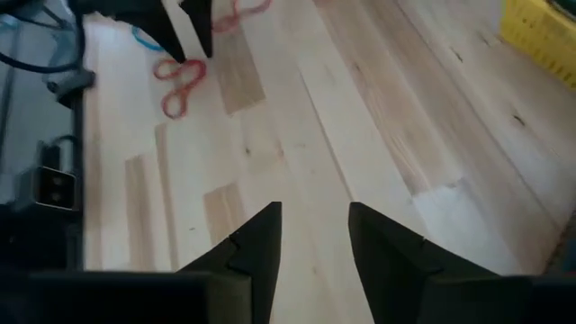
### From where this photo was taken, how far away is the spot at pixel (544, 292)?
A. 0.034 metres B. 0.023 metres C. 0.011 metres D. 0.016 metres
A

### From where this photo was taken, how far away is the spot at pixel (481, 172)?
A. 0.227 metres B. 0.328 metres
A

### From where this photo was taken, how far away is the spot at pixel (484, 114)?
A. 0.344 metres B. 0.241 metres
B

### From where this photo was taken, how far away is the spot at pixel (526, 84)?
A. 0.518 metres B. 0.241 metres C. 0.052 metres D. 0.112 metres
B

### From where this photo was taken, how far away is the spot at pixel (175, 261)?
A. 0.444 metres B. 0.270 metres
B

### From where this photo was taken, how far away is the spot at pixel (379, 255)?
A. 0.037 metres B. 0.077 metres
B

